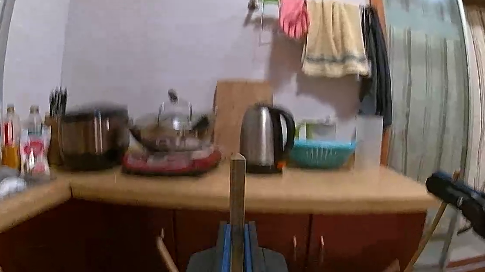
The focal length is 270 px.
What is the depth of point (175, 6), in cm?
113.6
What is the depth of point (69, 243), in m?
0.708
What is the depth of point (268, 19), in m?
1.102
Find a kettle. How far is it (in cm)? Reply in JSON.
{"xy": [262, 145], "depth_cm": 85.3}
